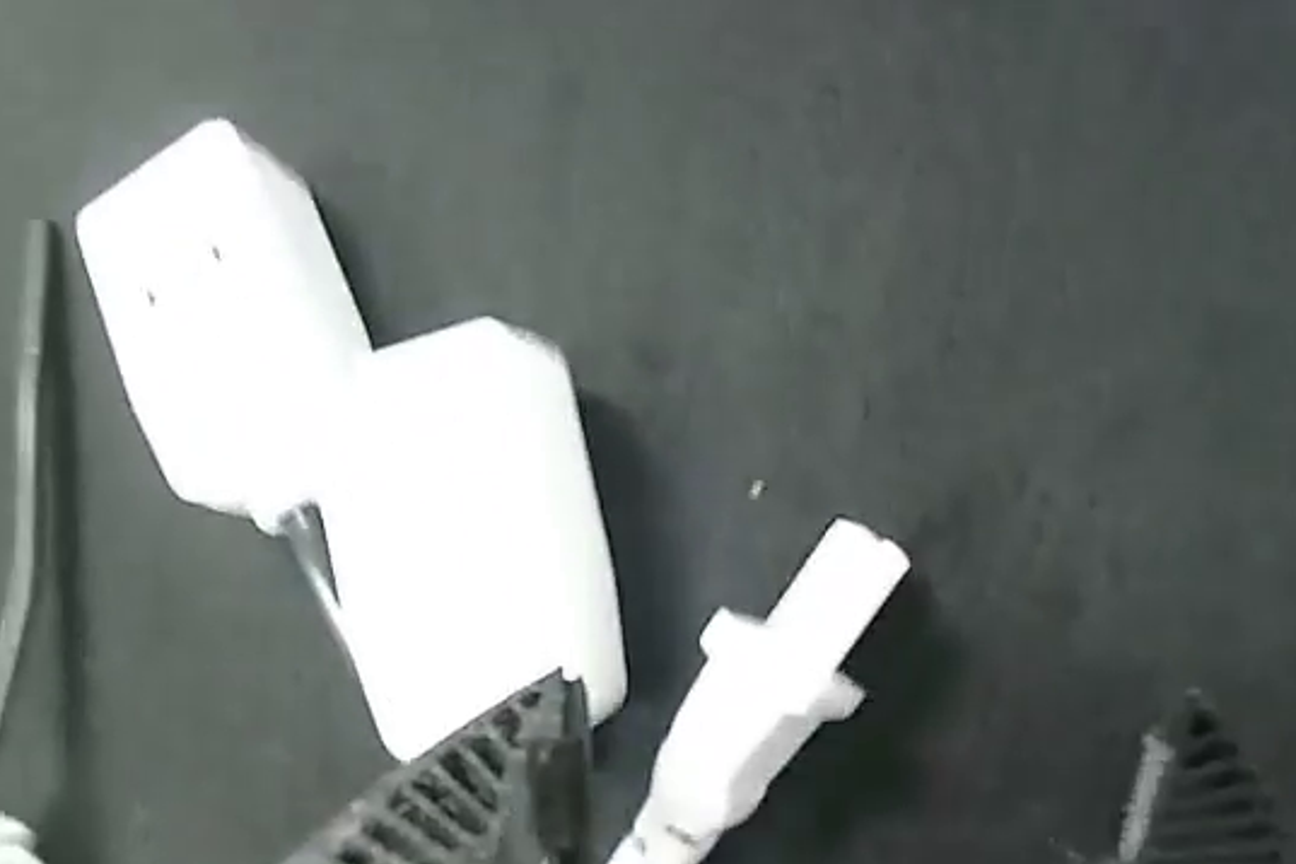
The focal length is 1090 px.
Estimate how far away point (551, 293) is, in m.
0.152
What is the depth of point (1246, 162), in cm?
12.6
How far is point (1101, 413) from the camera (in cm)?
12.7
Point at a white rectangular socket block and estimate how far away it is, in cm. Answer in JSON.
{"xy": [235, 327], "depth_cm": 15.4}
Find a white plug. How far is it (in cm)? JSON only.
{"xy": [771, 681], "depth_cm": 12.1}
